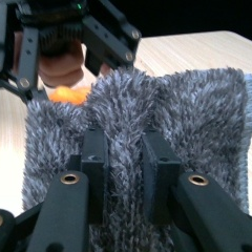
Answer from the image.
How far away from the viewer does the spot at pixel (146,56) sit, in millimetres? 486
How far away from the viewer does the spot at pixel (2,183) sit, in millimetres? 222
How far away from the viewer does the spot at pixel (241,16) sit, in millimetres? 1223
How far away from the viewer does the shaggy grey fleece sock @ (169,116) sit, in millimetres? 95
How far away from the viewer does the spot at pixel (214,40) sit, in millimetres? 585
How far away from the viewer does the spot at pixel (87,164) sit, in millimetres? 71
